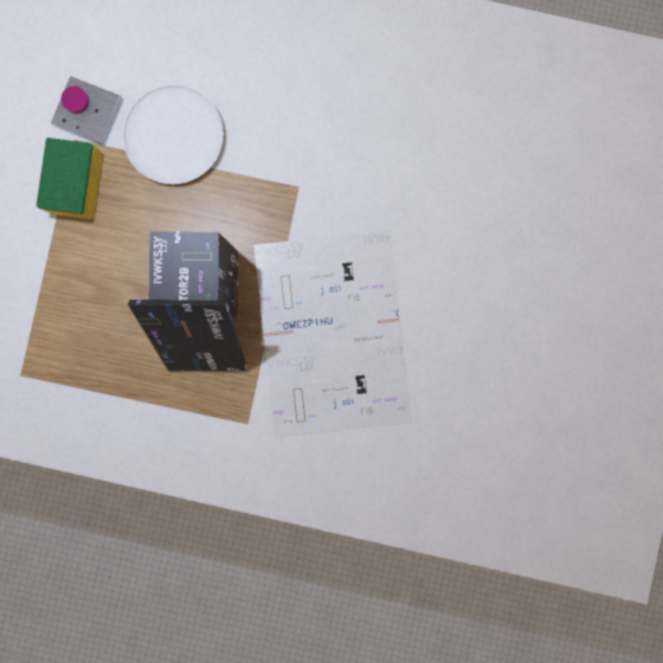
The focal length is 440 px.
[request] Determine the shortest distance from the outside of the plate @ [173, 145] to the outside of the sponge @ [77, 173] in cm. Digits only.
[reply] 4
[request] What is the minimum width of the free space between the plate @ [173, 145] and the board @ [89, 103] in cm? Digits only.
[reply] 2
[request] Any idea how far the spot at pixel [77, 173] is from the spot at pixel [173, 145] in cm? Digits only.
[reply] 14
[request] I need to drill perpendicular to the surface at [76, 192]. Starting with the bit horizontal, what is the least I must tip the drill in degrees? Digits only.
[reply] 90
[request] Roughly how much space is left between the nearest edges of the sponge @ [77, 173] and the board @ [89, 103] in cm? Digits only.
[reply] 1
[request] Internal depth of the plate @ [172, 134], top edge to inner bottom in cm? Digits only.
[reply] 1
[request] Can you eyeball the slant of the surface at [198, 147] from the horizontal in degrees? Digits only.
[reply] 0
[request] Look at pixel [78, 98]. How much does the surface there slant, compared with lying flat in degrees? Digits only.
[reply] 1
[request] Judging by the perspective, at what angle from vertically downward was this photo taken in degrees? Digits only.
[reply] 1
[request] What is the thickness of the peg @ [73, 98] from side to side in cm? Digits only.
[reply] 4
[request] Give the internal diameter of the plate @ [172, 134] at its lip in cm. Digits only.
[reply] 15
